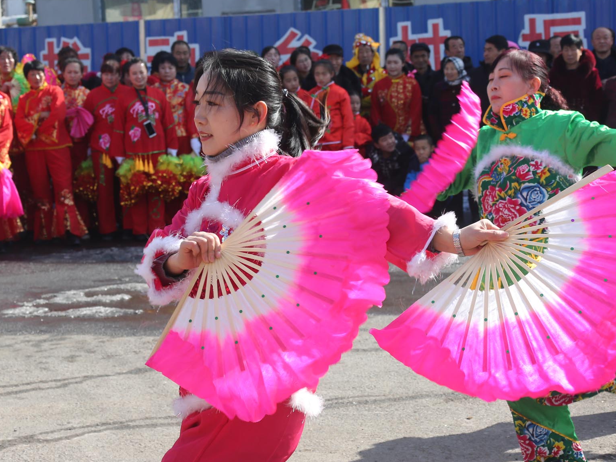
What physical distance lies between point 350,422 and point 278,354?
85.5 inches

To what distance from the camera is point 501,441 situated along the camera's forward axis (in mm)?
4040

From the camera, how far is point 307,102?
29.9 ft

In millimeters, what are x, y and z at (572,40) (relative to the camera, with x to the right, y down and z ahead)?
(2468, -1775, 9149)

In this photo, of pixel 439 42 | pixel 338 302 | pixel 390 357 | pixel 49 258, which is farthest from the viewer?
pixel 439 42

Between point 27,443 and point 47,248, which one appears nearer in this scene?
point 27,443

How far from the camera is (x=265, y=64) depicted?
8.34 feet

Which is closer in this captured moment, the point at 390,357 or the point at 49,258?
the point at 390,357

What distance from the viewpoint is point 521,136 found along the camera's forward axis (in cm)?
375

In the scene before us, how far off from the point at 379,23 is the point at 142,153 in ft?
10.8

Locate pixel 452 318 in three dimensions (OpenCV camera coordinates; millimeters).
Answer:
(365, 223, 2481)

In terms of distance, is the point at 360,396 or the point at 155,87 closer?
the point at 360,396

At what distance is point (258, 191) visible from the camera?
96.8 inches

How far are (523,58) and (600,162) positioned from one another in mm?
501

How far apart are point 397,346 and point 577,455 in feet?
4.07

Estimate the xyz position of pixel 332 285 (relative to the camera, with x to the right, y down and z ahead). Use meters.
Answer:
(0.06, 0.13, 2.25)

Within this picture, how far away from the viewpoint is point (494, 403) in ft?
15.4

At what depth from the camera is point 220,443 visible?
7.58 feet

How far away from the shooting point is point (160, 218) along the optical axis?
9957 millimetres

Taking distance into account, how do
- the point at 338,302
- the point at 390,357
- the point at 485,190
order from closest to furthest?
the point at 338,302
the point at 485,190
the point at 390,357

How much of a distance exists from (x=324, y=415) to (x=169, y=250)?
7.17ft

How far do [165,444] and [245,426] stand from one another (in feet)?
5.94

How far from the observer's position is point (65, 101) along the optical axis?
393 inches
